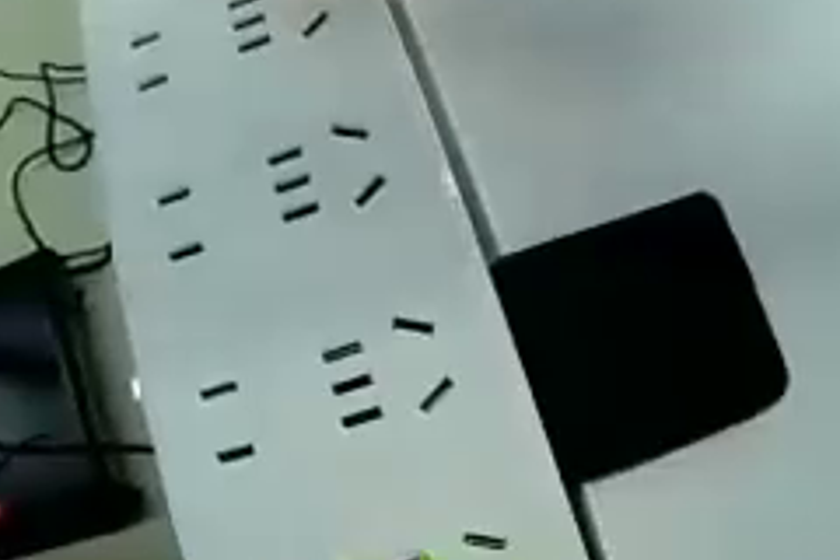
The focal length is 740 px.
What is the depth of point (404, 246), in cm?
14.1
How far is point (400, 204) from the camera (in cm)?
14.4
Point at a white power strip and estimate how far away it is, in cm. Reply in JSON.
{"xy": [341, 411], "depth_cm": 13.3}
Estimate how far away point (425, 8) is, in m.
0.18
